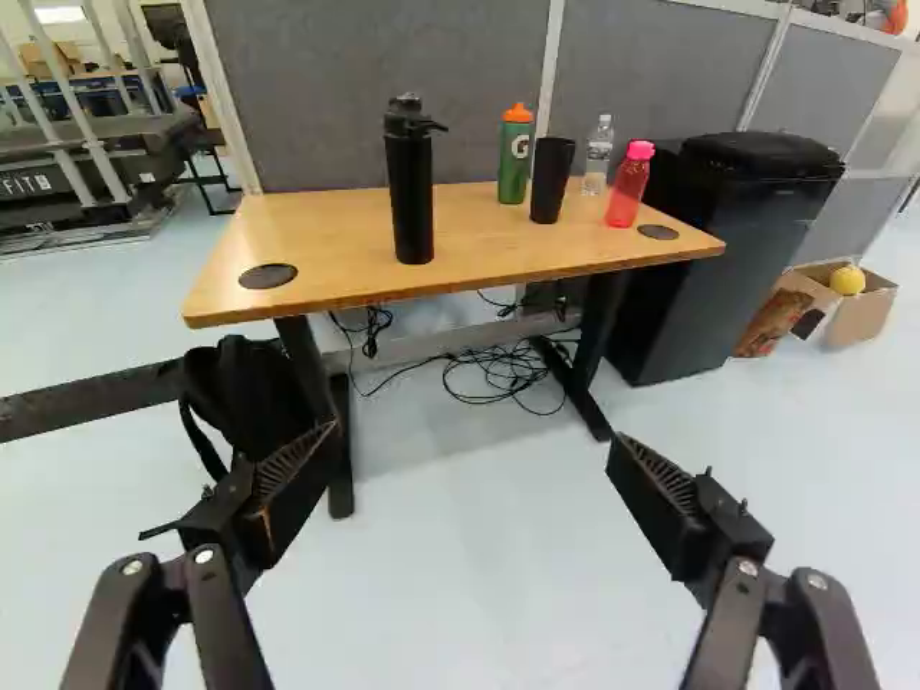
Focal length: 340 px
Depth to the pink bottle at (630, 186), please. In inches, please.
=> It's roughly 30 in from the lens.
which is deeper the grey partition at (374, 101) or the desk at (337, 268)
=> The grey partition is deeper.
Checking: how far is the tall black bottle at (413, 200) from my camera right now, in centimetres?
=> The depth is 57 cm.
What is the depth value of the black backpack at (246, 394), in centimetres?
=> That's 88 cm.
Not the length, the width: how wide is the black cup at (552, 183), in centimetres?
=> Just about 8 cm.
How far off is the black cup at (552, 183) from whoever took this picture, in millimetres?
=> Roughly 762 mm from the viewpoint.
